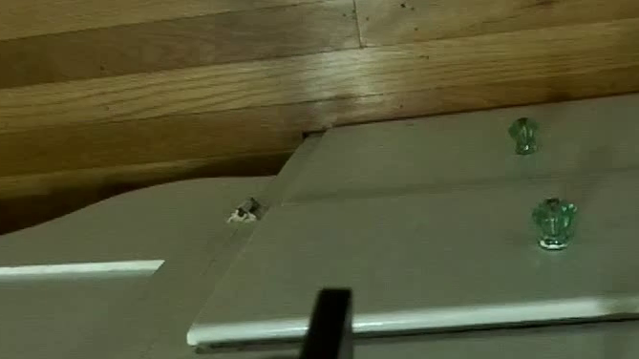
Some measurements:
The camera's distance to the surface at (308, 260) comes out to 50.5 cm.
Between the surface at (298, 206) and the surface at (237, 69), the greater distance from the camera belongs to the surface at (237, 69).
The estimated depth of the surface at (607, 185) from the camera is 53.6 cm.
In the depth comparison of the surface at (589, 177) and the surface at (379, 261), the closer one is the surface at (379, 261).
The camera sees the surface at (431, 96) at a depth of 86.0 cm.
